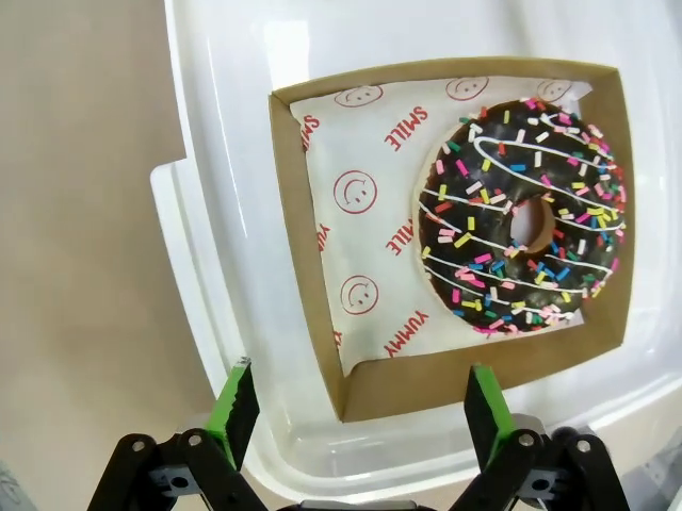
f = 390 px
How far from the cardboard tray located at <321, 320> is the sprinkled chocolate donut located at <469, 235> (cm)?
Around 6.8 cm.
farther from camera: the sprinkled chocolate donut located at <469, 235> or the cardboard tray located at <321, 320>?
That's the cardboard tray.
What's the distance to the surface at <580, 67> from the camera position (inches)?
Depth: 4.6 in.
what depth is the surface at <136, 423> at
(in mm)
About 196 mm.
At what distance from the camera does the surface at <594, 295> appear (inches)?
I'd estimate 5.5 in.
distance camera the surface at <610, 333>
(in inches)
That's 6.1 in.
